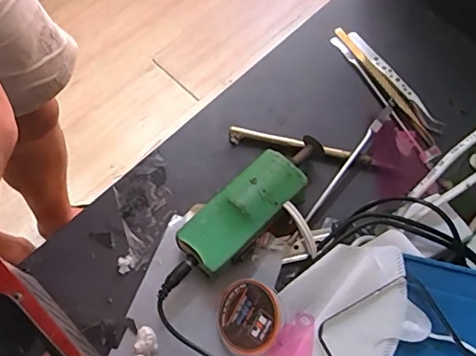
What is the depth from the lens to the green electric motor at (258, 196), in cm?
35.4
